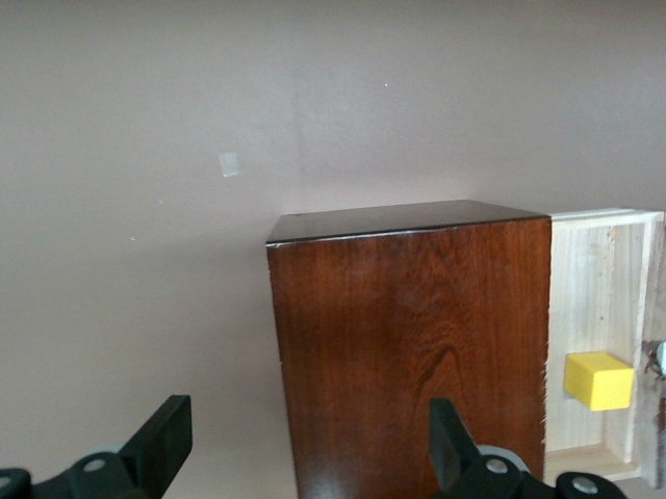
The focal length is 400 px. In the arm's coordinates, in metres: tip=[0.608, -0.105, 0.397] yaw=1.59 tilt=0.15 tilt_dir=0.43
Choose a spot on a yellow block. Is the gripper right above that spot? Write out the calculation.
Yellow block: pixel (598, 379)
Where the gripper would land: (310, 275)
Error right in the picture ≈ 0.321 m
Error up in the picture ≈ -0.151 m
Picture right, in the arm's axes = (cos(yaw), sin(yaw)) = (cos(1.59), sin(1.59)) = (-0.019, 1.000)
Picture up, in the arm's axes = (-sin(yaw), cos(yaw)) = (-1.000, -0.019)
Move = error right × picture right + error up × picture up = 0.321 × (-0.019, 1.000) + (-0.151) × (-1.000, -0.019) = (0.145, 0.324) m
New position = tip + move = (0.608, -0.105) + (0.145, 0.324) = (0.753, 0.219) m
Length of the move = √(0.145² + 0.324²) = 0.355 m
Lined up (within 0.02 m)? 0.355 ≥ 0.02, so no
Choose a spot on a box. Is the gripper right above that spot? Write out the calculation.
Box: pixel (416, 333)
Where the gripper would land: (310, 275)
Error right in the picture ≈ 0.096 m
Error up in the picture ≈ -0.060 m
Picture right, in the arm's axes = (cos(yaw), sin(yaw)) = (cos(1.59), sin(1.59)) = (-0.019, 1.000)
Picture up, in the arm's axes = (-sin(yaw), cos(yaw)) = (-1.000, -0.019)
Move = error right × picture right + error up × picture up = 0.096 × (-0.019, 1.000) + (-0.060) × (-1.000, -0.019) = (0.058, 0.097) m
New position = tip + move = (0.608, -0.105) + (0.058, 0.097) = (0.666, -0.008) m
Length of the move = √(0.058² + 0.097²) = 0.113 m
Lined up (within 0.02 m)? 0.113 ≥ 0.02, so no
